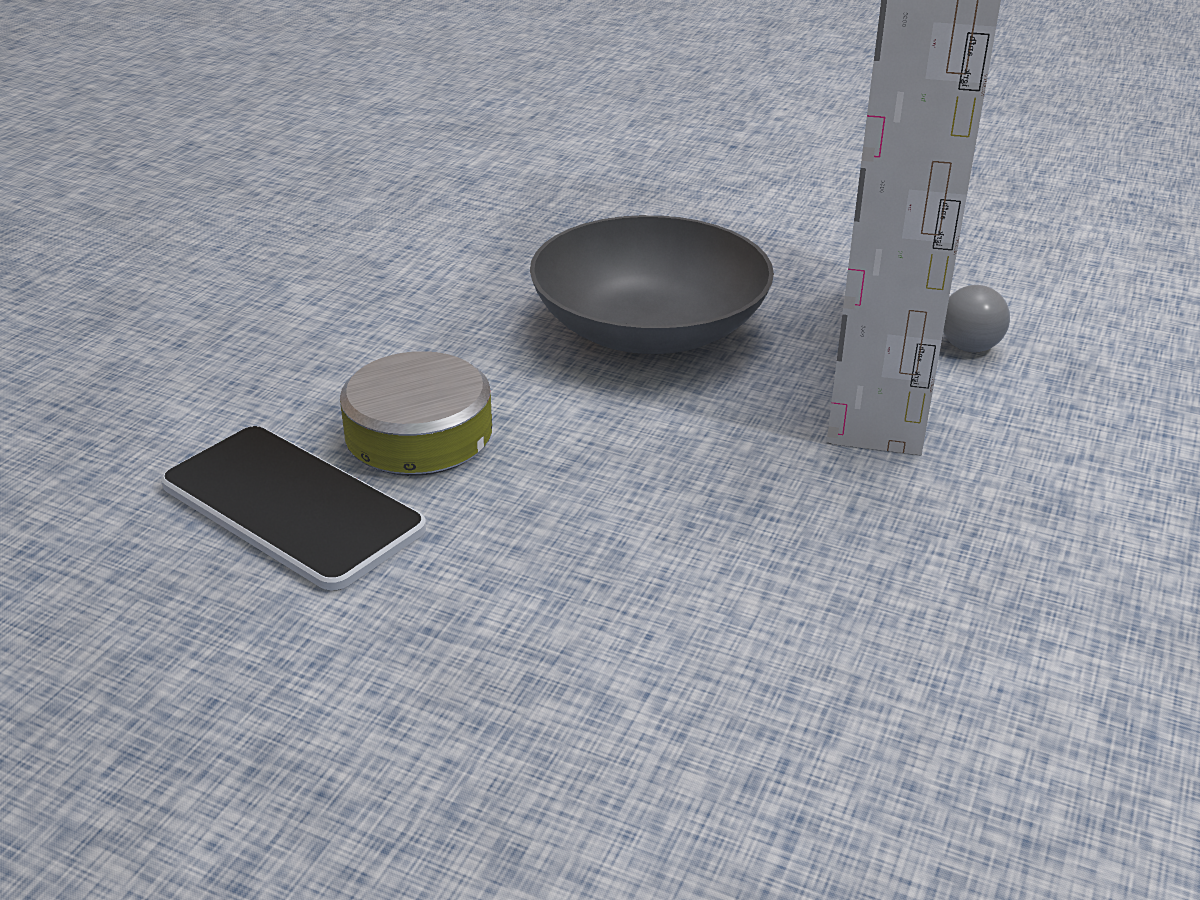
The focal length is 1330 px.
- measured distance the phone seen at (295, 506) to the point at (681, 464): 21.4 centimeters
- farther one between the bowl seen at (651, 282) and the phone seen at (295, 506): the bowl
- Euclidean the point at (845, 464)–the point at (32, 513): 44.6 centimeters
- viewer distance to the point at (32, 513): 71.7 centimeters
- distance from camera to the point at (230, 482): 72.7 centimeters
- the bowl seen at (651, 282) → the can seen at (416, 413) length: 25.0 centimeters
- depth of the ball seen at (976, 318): 83.1 centimeters
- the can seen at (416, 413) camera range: 73.4 centimeters
